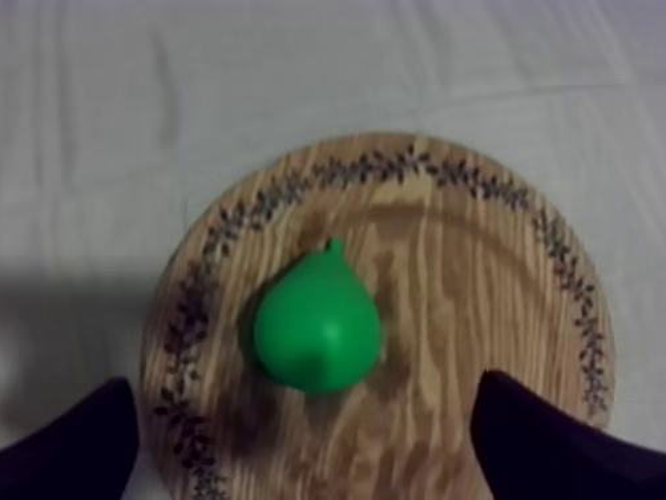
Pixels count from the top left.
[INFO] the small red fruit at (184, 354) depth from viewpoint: small red fruit not found
[INFO] pear visible: 1
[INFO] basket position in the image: can't see any basket
[INFO] board position in the image: (472, 266)
[INFO] the surface at (334, 108) / the surface at (483, 55) distance: 14.5 cm
